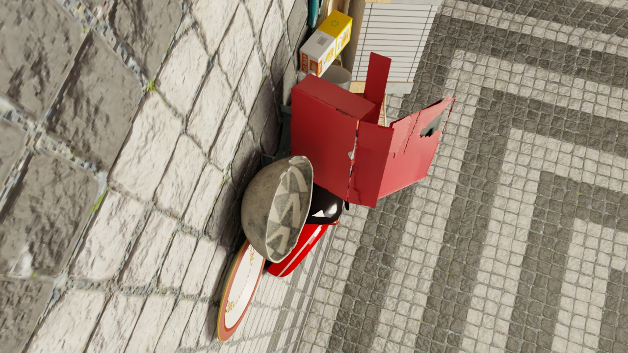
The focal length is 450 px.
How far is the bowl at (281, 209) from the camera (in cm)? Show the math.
Endpoints: (296, 155), (269, 261)
Actual span ≈ 18.2 cm
Span in pixels = √((296 - 269)² + (261 - 155)²) = 109 px
Distance from the camera = focal length · actual span / span in pixels = 450 · 18.2 / 109 = 75.1 cm
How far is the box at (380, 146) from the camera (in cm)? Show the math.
Endpoints: (292, 99), (455, 99)
Actual span ≈ 28.0 cm
Span in pixels = 455 - 292 = 163 px
Distance from the camera = focal length · actual span / span in pixels = 450 · 28.0 / 163 = 77.3 cm
